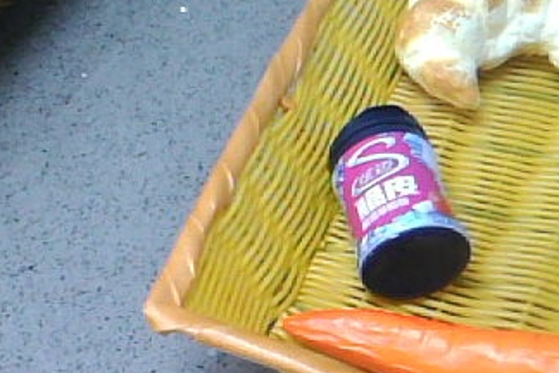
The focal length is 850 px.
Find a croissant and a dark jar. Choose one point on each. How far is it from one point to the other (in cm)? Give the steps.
Croissant: pixel (487, 9), depth ≈ 43.8 cm
Dark jar: pixel (397, 199), depth ≈ 35.8 cm
Difference across the image ≈ 12.5 cm
Depth difference = 43.8 − 35.8 = 8.0 cm
Distance = √(difference across the image² + depth difference²) = √(12.5² + 8.0²) = 14.8 cm
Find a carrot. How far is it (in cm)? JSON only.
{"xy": [475, 368], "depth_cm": 32.5}
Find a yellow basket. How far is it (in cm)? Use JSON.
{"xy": [225, 235], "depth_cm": 35.2}
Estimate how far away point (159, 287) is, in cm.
32.0
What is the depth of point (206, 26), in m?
0.53
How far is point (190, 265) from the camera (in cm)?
32.9
